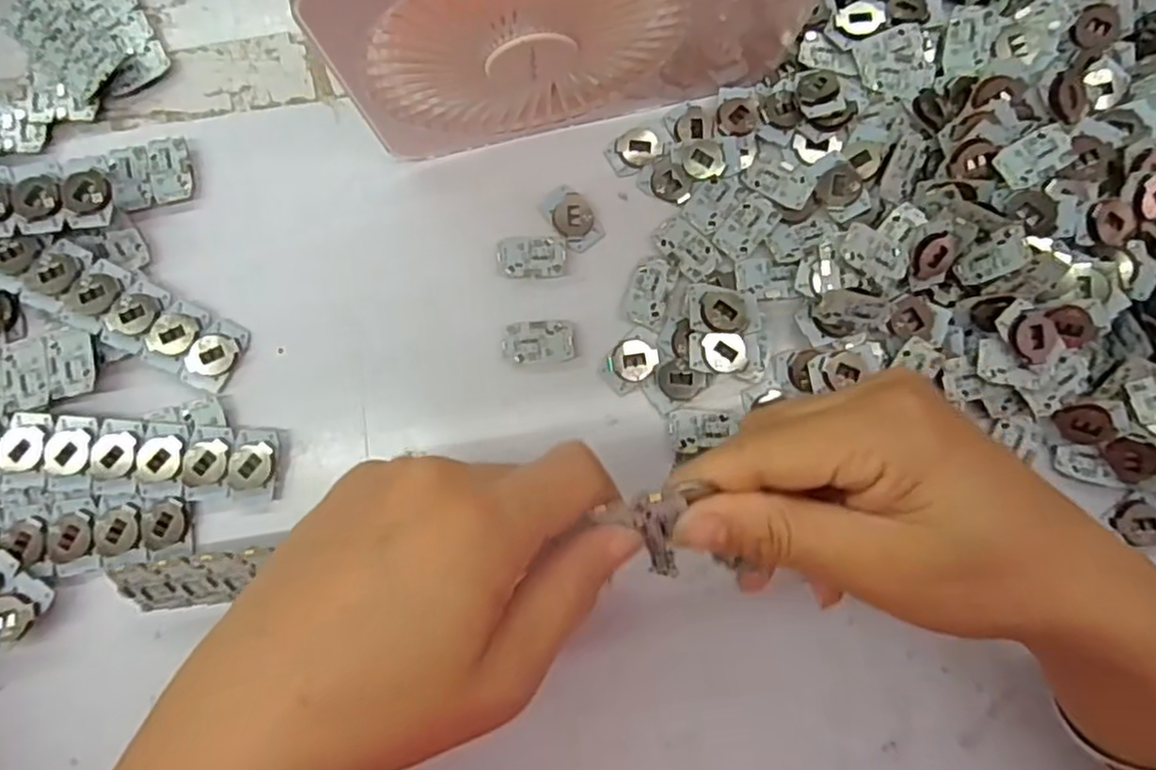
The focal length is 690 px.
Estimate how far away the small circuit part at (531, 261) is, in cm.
30.4
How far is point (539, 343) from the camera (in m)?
0.295
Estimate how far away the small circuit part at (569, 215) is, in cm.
30.8
